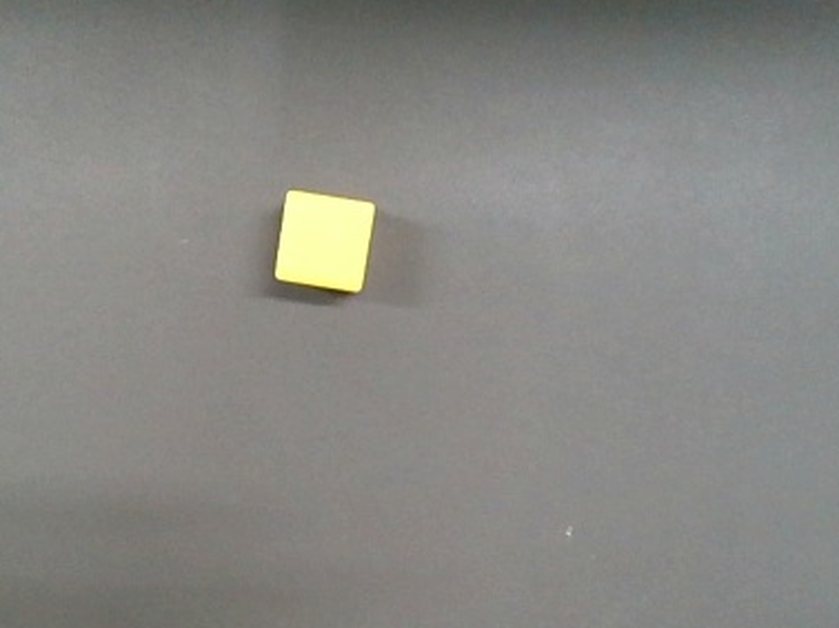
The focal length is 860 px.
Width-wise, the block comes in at five centimetres.
